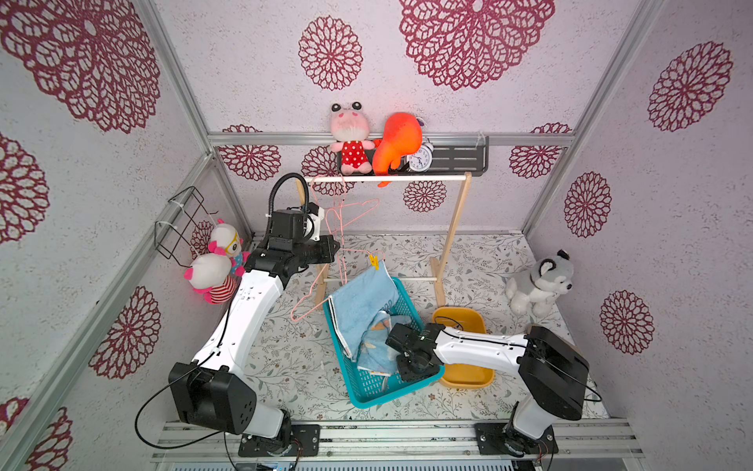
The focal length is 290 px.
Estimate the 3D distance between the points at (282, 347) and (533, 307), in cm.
84.5
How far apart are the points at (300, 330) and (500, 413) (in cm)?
63.9
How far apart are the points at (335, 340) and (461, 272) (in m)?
0.562
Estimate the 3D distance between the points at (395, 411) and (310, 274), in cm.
55.9
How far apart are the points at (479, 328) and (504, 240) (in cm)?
48.3
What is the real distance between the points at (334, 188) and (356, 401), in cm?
74.7
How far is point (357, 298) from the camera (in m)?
0.868
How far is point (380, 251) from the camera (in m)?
1.183
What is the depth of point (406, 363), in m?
0.770
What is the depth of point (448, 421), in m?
0.790
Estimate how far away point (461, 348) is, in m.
0.560
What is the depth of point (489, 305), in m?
1.023
